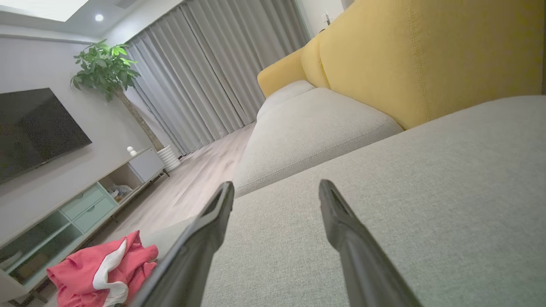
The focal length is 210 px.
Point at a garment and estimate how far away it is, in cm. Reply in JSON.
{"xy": [101, 274], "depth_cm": 29.4}
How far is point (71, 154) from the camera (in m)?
2.244
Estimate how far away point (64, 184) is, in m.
2.072
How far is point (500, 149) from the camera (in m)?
0.255
